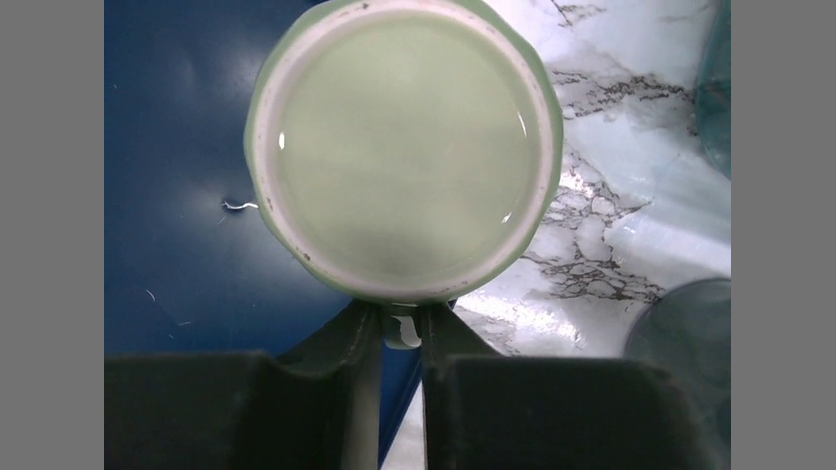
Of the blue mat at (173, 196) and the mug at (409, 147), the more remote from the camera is the blue mat.
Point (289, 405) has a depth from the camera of 4.7 cm.
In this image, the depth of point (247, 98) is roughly 17.0 cm.
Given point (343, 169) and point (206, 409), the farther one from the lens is point (343, 169).
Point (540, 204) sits 9.7 cm from the camera.
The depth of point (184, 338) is 20.2 cm.
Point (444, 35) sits 8.8 cm from the camera.
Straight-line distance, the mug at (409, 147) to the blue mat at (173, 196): 14.5 cm.
